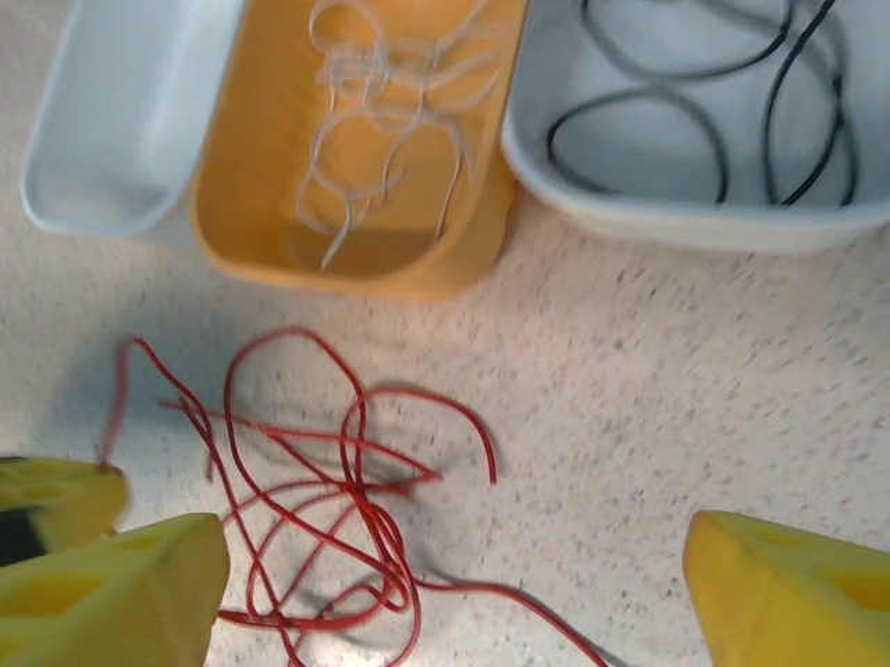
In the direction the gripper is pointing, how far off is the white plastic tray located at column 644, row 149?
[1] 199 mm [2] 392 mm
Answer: [1] 199 mm
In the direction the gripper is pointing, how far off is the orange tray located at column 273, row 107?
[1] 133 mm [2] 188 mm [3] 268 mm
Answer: [3] 268 mm
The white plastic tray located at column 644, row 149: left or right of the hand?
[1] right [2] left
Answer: [1] right
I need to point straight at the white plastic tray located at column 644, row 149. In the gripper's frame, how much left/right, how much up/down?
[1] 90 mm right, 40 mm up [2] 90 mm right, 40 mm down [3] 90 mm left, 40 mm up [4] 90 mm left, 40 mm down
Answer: [1] 90 mm right, 40 mm up
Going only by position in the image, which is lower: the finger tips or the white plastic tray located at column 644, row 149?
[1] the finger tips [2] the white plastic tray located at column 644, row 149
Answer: [1] the finger tips
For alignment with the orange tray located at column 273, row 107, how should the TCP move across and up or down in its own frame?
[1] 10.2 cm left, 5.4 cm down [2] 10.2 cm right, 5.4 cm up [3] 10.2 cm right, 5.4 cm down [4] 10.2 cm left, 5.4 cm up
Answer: [4] 10.2 cm left, 5.4 cm up
